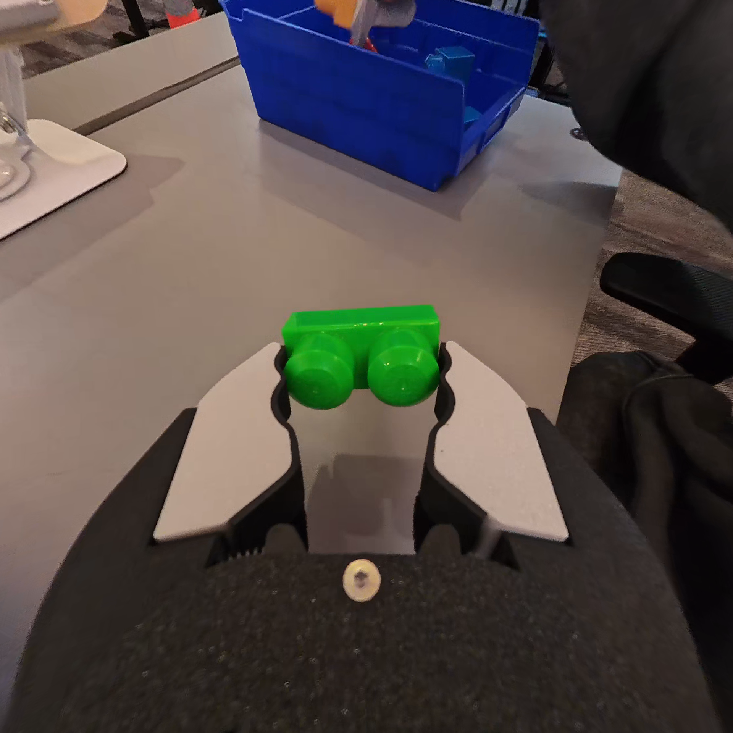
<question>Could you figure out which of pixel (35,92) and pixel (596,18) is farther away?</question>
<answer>pixel (35,92)</answer>
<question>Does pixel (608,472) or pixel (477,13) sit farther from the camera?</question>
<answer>pixel (477,13)</answer>
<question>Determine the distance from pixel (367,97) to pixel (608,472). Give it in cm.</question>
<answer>42.0 cm</answer>
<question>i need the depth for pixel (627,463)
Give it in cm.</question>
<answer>27.3 cm</answer>
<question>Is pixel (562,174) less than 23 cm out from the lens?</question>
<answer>no</answer>
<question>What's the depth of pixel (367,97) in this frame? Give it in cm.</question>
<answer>30.6 cm</answer>
